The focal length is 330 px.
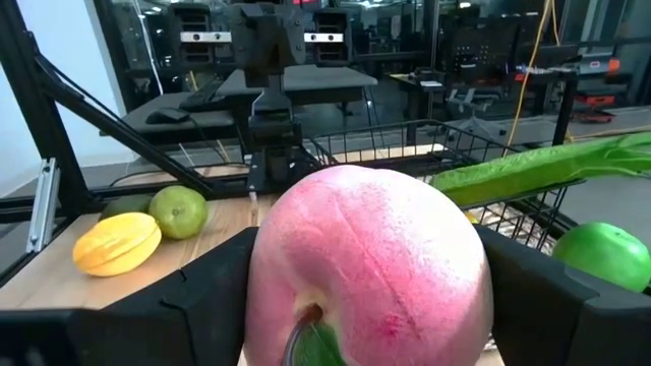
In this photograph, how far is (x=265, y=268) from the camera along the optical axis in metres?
0.083

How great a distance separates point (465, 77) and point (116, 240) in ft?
7.220

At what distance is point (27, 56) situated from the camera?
0.477 meters

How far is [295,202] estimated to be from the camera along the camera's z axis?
8.7 centimetres

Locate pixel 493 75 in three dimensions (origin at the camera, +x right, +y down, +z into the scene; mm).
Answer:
(1064, -709, 2157)

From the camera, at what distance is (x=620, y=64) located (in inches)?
156.22

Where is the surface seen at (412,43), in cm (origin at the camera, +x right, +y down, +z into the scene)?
(82.7, -144.5, 338.3)

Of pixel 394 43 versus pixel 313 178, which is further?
pixel 394 43

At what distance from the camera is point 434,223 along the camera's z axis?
0.262ft

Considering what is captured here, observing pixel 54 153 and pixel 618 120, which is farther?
pixel 618 120

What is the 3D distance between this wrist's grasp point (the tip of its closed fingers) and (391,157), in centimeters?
63.8

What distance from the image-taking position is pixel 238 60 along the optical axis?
339 millimetres

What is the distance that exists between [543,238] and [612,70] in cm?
268.8

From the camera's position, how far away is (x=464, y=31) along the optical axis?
6.672ft

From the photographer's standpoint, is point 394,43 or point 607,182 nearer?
point 607,182

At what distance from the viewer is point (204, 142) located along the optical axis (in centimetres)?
92.9

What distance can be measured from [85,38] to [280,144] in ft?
11.412

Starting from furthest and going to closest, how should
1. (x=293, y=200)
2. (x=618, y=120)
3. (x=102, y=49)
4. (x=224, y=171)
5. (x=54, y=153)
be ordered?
(x=618, y=120) > (x=102, y=49) > (x=224, y=171) > (x=54, y=153) > (x=293, y=200)

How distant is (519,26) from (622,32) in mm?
2927

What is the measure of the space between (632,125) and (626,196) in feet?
5.670

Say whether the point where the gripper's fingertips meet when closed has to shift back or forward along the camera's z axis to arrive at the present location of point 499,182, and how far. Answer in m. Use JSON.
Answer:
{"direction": "forward", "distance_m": 0.228}

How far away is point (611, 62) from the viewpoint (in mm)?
2283

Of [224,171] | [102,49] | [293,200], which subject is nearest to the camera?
[293,200]

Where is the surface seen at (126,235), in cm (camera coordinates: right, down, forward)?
(-25.8, 6.5, 41.1)

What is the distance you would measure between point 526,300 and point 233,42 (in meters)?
0.340

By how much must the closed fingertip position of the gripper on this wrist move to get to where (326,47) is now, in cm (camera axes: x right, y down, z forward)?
(-1.7, -17.2, 26.1)

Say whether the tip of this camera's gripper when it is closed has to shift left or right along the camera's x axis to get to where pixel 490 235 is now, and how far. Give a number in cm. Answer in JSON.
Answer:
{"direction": "right", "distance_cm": 3.5}
